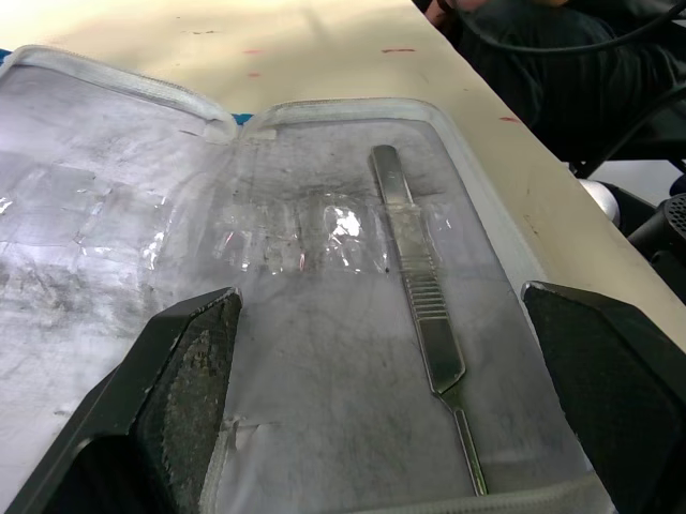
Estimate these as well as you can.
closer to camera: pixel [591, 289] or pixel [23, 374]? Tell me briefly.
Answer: The nearer one is pixel [23, 374].
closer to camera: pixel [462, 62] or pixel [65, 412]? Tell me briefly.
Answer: The nearer one is pixel [65, 412].
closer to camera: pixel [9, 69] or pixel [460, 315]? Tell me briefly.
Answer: The nearer one is pixel [460, 315].
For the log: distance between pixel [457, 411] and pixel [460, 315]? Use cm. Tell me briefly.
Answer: Around 2.5 cm, point to point.
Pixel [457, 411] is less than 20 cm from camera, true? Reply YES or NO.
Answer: YES
